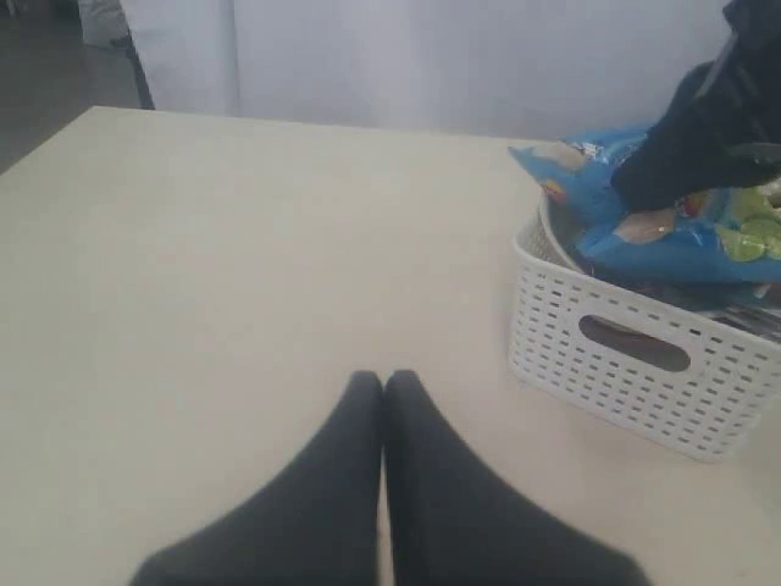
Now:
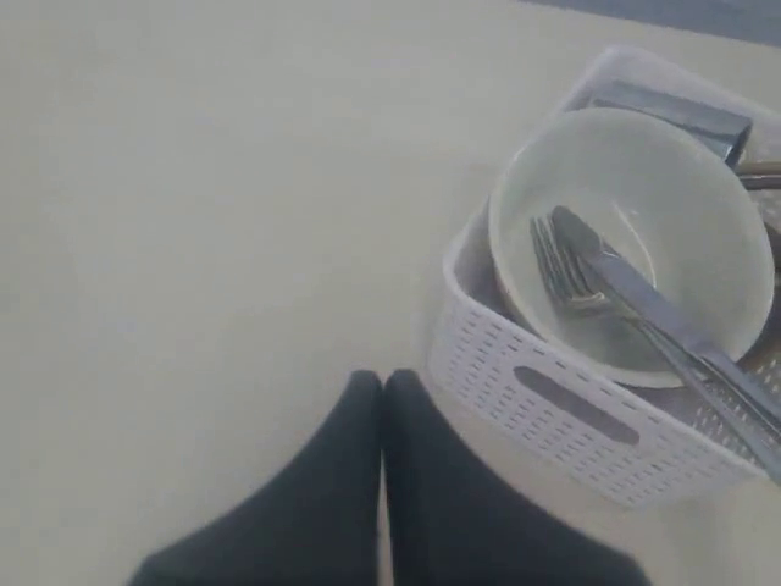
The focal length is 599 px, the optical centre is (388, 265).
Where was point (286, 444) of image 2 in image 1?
hidden
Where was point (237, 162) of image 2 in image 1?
[336, 240]
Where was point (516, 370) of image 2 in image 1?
[581, 324]
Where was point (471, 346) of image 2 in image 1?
[542, 312]
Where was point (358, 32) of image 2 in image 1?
[419, 157]
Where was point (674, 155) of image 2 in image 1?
hidden
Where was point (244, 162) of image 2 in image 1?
[342, 240]
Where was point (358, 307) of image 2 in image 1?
[443, 328]
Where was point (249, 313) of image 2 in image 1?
[357, 333]
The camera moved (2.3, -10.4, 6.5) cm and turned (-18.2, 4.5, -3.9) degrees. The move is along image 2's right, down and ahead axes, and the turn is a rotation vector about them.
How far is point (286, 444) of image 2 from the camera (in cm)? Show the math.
Same point in image 1: hidden, so can't triangulate
Depth ≈ 27.5 cm
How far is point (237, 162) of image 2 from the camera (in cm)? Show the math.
Same point in image 1: (336, 240)
Lens distortion: small
With the camera's turn undone = (336, 240) rotated by (18.2, -4.5, 3.9) degrees = (291, 33)
Disparity in y = 33 − 162 = -129 px
Pixels from centre = 33 − 265 = -232 px
Depth = (focal length × move down − pixels from centre × move ahead) ÷ disparity = (599 × (-10.4) − (-232) × 6.5) ÷ (-129) = (-6229.6 − (-1508)) ÷ (-129) = -4721.6 ÷ (-129) = 36.6 cm
